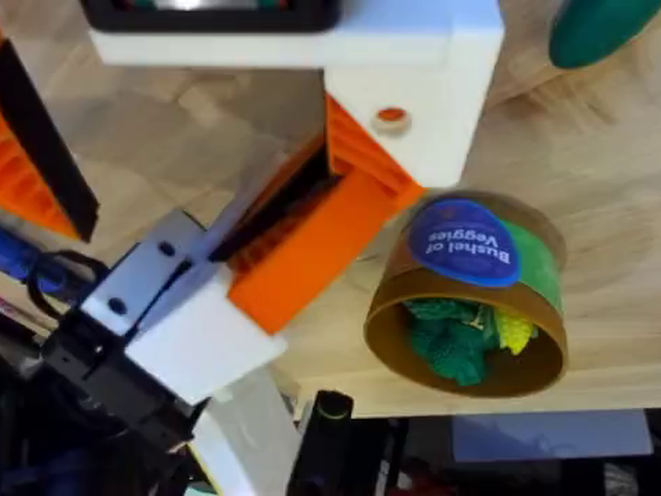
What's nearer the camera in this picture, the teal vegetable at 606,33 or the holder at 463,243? The teal vegetable.
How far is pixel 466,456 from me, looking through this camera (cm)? ~162.5 cm.
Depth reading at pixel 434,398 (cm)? ~65.7 cm.
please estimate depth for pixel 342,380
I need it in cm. ~69.6 cm.
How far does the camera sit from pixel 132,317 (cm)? ~18.6 cm.
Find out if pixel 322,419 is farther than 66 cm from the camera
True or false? False.
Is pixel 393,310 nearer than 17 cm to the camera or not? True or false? False.
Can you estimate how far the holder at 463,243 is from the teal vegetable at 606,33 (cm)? ~14.2 cm.
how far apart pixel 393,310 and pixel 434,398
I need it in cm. ~30.8 cm.
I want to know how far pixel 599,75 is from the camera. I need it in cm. ~27.3 cm.
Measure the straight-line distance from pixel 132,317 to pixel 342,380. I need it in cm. ~54.2 cm.
